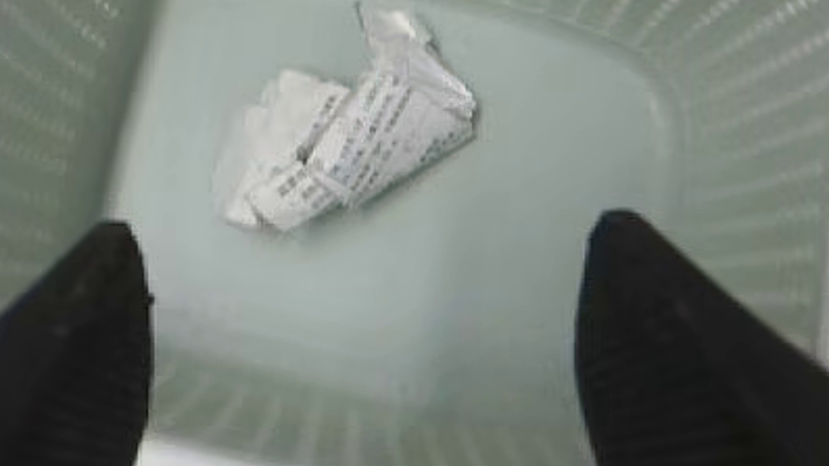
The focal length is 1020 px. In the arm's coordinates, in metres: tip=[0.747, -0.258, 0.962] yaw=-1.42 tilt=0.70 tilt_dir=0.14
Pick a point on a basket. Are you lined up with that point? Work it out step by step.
Basket: pixel (24, 168)
Going straight down, the gripper lands at: (356, 342)
Offset right in the image ~ -0.082 m
Offset up in the image ~ 0.043 m
Image right, in the arm's axes = (cos(yaw), sin(yaw)) = (cos(-1.42), sin(-1.42)) = (0.150, -0.989)
Image up, in the arm's axes = (-sin(yaw), cos(yaw)) = (0.989, 0.150)
Move = offset right * image right + offset up * image up = -0.082 * (0.150, -0.989) + 0.043 * (0.989, 0.150) = (0.030, 0.088) m
New position = tip + move = (0.747, -0.258) + (0.030, 0.088) = (0.777, -0.170) m
Length of the move = sqrt(0.030**2 + 0.088**2) = 0.093 m
Lined up (within 0.02 m)? 0.093 >= 0.02, so no
